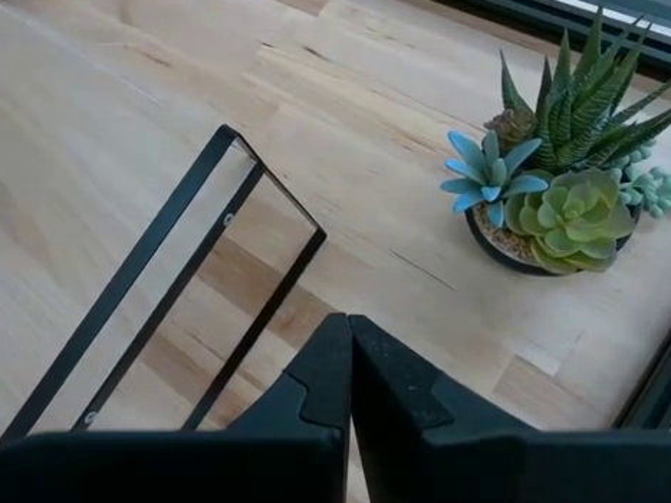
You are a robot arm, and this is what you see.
Q: Give me the direct distance from the surface at (240, 450) to the potted succulent seen at (568, 196). Use mm. A rough figure will do.
A: approx. 282 millimeters
Q: Estimate how far from the lens the potted succulent seen at (568, 196) is. Use mm. A rough figure will do.
A: approx. 274 millimeters
Q: Give the depth of the surface at (321, 240) relative to the camera. Use mm. A rough figure will do.
A: approx. 382 millimeters
